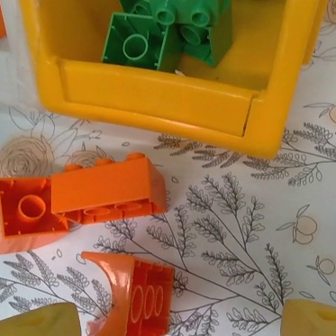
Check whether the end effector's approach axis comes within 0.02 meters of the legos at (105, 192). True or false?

false

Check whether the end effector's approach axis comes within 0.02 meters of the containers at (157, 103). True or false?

false

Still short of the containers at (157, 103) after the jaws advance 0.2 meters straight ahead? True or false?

false

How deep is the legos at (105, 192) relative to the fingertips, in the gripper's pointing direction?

7.1 centimeters along the approach axis.

